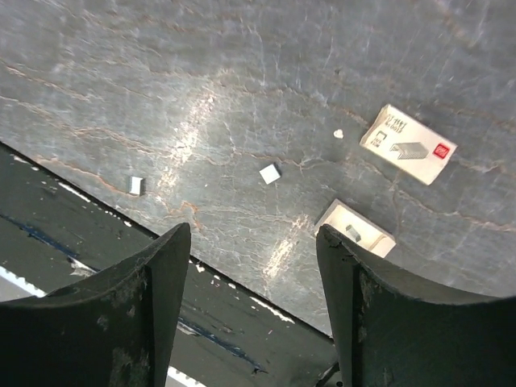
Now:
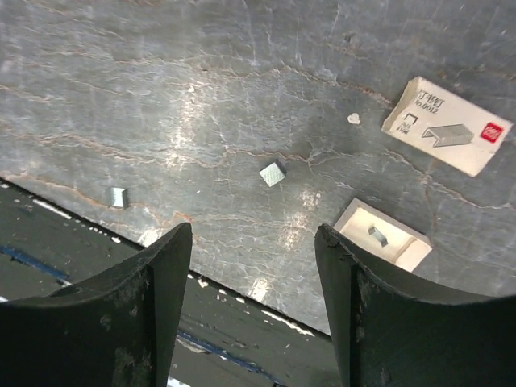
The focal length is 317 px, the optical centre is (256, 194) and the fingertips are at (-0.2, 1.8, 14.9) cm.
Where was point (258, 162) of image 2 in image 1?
[259, 164]
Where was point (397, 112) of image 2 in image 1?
[371, 130]
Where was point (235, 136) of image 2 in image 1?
[242, 140]
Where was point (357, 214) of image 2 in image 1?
[337, 213]
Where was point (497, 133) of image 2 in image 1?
[445, 152]
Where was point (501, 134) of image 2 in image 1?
[448, 152]
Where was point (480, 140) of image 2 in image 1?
[433, 156]
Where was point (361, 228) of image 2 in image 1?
[340, 225]
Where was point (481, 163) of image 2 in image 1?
[434, 174]
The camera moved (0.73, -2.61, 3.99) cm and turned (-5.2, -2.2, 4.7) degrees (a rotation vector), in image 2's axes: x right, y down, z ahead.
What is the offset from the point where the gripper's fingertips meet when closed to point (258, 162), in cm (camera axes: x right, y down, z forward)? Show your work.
Match in image 1: (259, 164)
Lens distortion: small
Without the rotation = (259, 164) rotated by (5.2, 2.2, -4.7) degrees = (268, 134)
Parallax in y = 134 - 162 = -28 px
Pixels from centre = 134 - 194 = -60 px
Depth = (focal length * move down - pixels from centre * move ahead) / parallax = (317 * (-2.61) - (-60) * 3.99) / (-28) = (-827.37 - (-239.4)) / (-28) = -587.97 / (-28) = 21.0 cm
Right of the camera = (x - centre x) * depth / focal length = (258 - 256) * 21.0 / 317 = 0.1 cm
Down from the camera = (y - centre y) * depth / focal length = (162 - 194) * 21.0 / 317 = -2.1 cm
Offset = (right, down, depth) - fingertips = (0.1, -2.1, 21.0) - (-0.2, 1.8, 14.9) = (0.3, -3.9, 6.1) cm
Would closing now pinch that exact spot? no
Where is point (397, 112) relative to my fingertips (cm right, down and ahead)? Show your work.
Match in image 1: (371, 130)
Lens distortion: small
Without the rotation = (371, 130) rotated by (5.2, 2.2, -4.7) degrees = (381, 88)
Parallax in y = 88 - 112 = -24 px
Pixels from centre = 88 - 194 = -106 px
Depth = (focal length * move down - pixels from centre * move ahead) / parallax = (317 * (-2.61) - (-106) * 3.99) / (-24) = (-827.37 - (-422.94)) / (-24) = -404.43 / (-24) = 16.9 cm
Right of the camera = (x - centre x) * depth / focal length = (397 - 256) * 16.9 / 317 = 7.5 cm
Down from the camera = (y - centre y) * depth / focal length = (112 - 194) * 16.9 / 317 = -4.4 cm
Offset = (right, down, depth) - fingertips = (7.5, -4.4, 16.9) - (-0.2, 1.8, 14.9) = (7.7, -6.2, 2.0) cm
Would closing now pinch that exact spot? no
